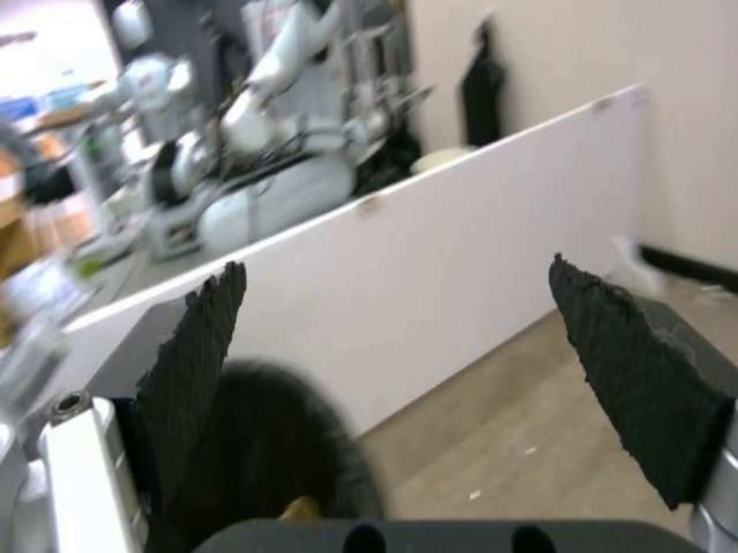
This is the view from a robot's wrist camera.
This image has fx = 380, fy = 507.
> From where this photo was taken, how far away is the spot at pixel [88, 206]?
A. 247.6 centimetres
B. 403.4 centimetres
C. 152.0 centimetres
A. 247.6 centimetres
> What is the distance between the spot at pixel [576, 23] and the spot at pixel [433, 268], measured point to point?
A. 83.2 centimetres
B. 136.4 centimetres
A. 83.2 centimetres
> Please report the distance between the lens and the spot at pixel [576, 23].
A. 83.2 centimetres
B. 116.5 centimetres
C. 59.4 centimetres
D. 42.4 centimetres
B. 116.5 centimetres
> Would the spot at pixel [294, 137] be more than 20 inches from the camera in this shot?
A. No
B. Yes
B. Yes
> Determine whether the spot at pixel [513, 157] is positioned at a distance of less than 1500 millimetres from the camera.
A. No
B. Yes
B. Yes
